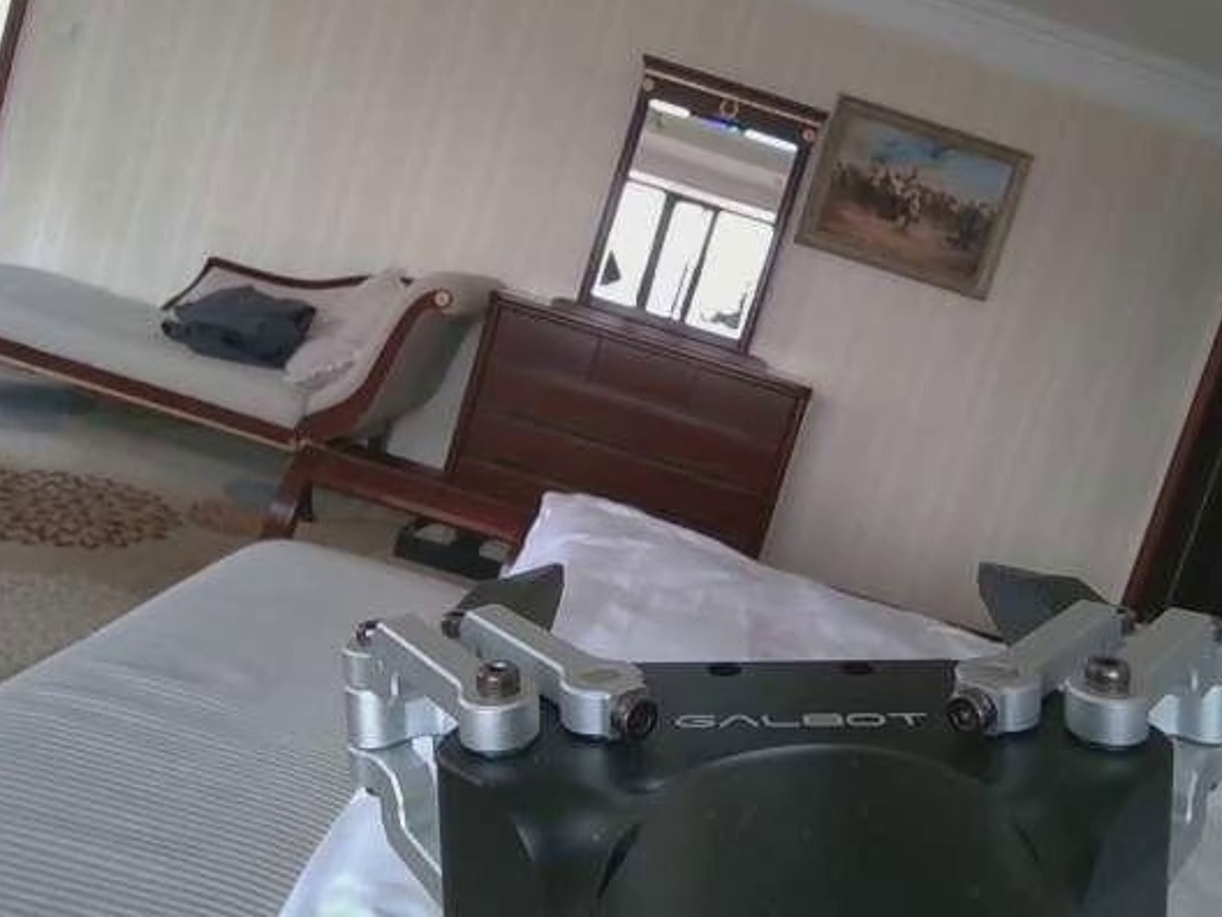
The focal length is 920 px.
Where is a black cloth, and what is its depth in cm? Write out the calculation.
Position in the image: (244, 325)
Endpoints: (175, 306), (302, 343)
Apparent size = √((302 − 175)² + (343 − 306)²) = 132 px
True size ≈ 42.5 cm
Depth = focal length × true size ÷ apparent size = 920 × 42.5 ÷ 132 = 296.2 cm
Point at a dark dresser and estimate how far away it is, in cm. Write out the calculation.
Position in the image: (589, 401)
Endpoints: (471, 385), (781, 478)
Apparent size = √((781 − 471)² + (478 − 385)²) = 324 px
True size ≈ 112.3 cm
Depth = focal length × true size ÷ apparent size = 920 × 112.3 ÷ 324 = 318.9 cm
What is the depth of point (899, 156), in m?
3.580
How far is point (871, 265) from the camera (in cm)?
361.2
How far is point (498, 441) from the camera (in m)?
3.168
